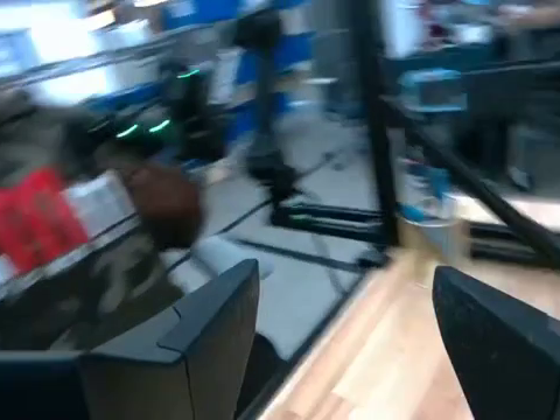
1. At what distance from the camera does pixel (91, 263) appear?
53.1 cm
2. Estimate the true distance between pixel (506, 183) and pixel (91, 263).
230.6 cm
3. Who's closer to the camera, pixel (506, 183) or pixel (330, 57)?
pixel (506, 183)
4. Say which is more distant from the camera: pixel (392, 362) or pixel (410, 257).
pixel (410, 257)
